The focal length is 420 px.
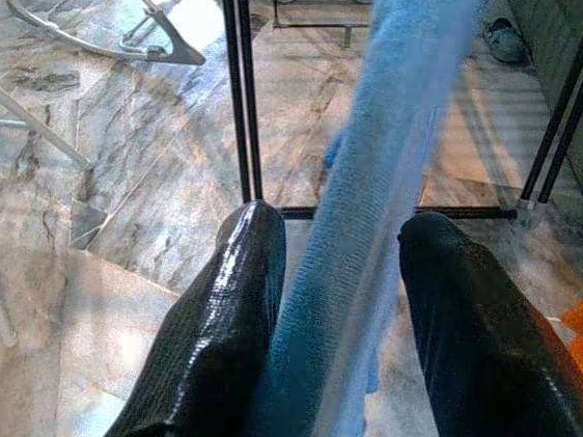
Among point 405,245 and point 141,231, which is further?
point 141,231

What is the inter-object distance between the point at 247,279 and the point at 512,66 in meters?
1.306

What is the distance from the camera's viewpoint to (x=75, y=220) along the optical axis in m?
0.930

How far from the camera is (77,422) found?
735 mm

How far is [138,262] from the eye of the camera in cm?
87.6

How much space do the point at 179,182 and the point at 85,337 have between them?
0.372 m

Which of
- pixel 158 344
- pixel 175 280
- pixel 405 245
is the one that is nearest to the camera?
pixel 158 344

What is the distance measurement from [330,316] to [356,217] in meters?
0.024

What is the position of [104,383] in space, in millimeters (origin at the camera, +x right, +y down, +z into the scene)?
(-333, 294, 764)

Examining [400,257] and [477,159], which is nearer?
[400,257]

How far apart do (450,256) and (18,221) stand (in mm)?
1059

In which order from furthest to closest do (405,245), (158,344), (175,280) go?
(175,280)
(405,245)
(158,344)

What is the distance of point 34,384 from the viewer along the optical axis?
2.520 feet

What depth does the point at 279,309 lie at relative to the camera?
7.8 centimetres

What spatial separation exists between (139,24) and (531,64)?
1118 millimetres

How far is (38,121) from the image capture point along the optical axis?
2.648 ft

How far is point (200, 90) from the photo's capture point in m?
1.110

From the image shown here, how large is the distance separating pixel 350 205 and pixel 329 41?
1.213m

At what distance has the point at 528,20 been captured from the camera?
1.082 metres

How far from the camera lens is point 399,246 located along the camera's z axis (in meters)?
0.096

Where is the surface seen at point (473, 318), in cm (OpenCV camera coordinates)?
(2.8, 1.5, 6.3)

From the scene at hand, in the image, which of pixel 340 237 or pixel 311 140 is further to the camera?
pixel 311 140

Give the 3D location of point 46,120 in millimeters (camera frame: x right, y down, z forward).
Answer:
(-612, -243, 1074)
